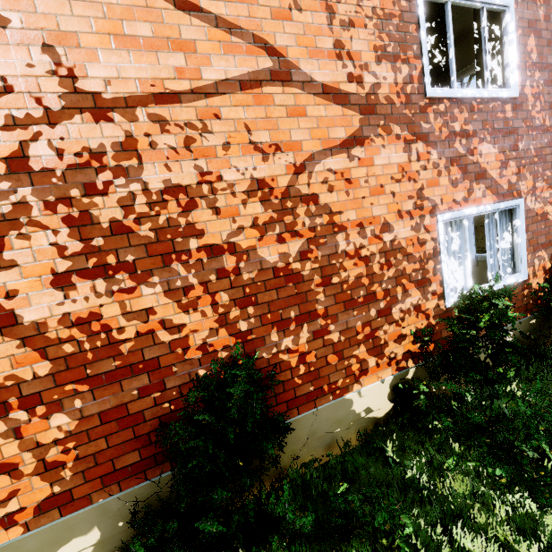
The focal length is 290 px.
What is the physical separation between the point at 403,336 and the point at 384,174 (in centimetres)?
226

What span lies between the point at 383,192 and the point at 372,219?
0.39 m

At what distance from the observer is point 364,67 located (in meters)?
3.51

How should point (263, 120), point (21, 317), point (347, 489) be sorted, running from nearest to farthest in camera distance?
point (21, 317), point (263, 120), point (347, 489)

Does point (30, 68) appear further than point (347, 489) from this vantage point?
No

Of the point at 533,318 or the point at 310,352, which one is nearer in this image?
the point at 310,352

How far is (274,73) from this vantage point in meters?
3.11

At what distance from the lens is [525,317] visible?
16.8 ft

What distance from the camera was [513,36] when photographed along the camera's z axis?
4394mm

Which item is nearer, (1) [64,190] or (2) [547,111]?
(1) [64,190]

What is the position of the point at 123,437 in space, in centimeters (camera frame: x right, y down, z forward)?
(-151, 160, 285)

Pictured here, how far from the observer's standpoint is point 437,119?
13.1ft

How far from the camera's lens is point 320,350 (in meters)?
3.61

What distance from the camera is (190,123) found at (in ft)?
9.32

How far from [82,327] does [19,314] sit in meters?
0.49

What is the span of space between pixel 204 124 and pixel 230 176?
56cm

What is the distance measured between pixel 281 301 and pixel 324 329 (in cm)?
71

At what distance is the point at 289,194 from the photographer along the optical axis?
3284 mm

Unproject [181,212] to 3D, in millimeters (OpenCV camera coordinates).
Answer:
(-954, -640, 2878)

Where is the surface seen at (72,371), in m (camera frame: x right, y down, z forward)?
(-1.88, 0.88, 2.65)

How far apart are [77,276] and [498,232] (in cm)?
588

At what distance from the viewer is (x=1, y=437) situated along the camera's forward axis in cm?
250

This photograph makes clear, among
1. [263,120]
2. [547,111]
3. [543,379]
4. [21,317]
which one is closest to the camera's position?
[21,317]
